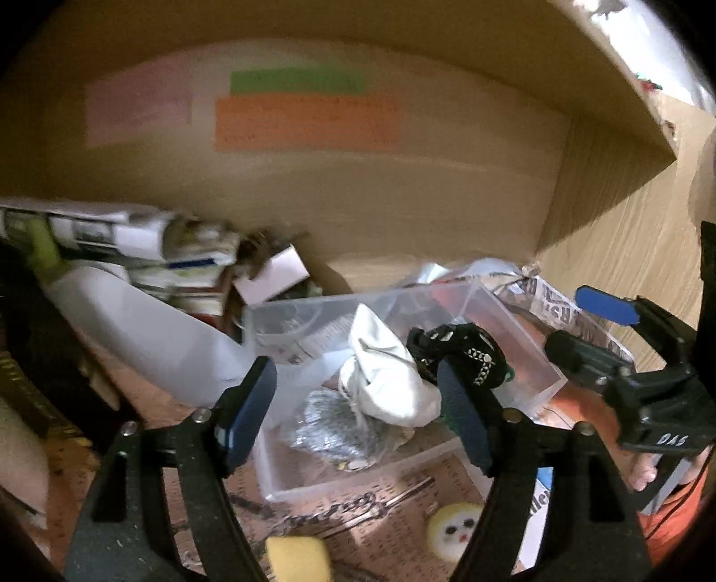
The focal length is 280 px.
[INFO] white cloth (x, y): <385, 381>
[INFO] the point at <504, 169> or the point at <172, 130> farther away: point at <504, 169>
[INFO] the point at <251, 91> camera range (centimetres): 21.0
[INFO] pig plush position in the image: not found
